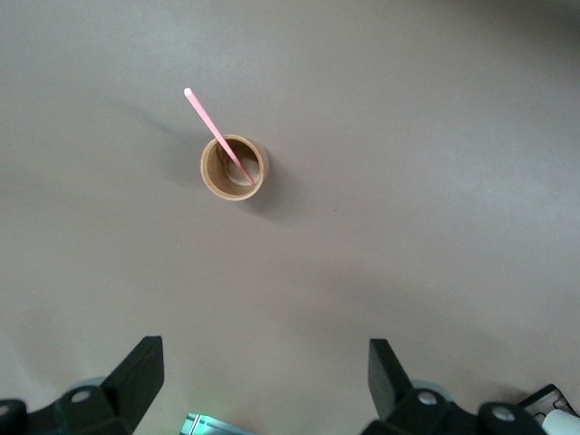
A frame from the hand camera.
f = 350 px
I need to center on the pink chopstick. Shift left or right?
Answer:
Left.
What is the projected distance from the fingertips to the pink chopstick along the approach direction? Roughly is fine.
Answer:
About 20 cm.
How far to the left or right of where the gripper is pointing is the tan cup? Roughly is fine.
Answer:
Left by 9 cm.
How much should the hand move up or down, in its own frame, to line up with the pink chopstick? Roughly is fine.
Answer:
Up by 16 cm.
